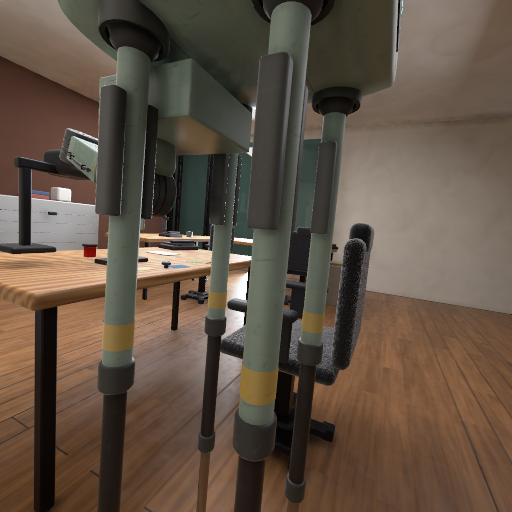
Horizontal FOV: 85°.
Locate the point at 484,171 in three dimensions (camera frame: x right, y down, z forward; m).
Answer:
(3.450, -1.276, 4.211)

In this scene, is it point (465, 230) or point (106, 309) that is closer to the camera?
point (106, 309)

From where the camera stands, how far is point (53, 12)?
2.73 metres

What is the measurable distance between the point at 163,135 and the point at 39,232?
12.078 feet

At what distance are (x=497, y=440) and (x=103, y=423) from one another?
1891mm

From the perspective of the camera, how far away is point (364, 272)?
1.10 m

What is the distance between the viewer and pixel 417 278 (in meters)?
4.67

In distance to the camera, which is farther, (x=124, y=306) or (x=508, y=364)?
(x=508, y=364)

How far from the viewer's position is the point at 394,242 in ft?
15.70

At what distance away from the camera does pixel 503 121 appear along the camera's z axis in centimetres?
408.5

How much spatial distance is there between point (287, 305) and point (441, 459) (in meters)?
2.40

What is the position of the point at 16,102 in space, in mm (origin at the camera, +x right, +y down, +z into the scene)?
(-3281, -2103, 3820)

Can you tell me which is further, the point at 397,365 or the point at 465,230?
the point at 465,230

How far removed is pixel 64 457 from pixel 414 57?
4185 millimetres

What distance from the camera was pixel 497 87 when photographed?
334.4cm

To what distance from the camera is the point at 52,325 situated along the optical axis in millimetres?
842

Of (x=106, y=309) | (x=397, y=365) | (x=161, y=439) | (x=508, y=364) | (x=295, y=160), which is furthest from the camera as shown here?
(x=508, y=364)

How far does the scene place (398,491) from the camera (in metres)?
1.08

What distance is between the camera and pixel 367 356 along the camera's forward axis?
228.1 centimetres

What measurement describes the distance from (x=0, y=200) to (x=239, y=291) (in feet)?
9.69

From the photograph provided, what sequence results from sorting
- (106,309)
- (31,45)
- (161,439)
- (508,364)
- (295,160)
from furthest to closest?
1. (31,45)
2. (508,364)
3. (161,439)
4. (106,309)
5. (295,160)

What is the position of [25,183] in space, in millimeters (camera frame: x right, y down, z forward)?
(-907, -285, 1097)

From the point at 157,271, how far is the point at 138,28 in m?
0.97
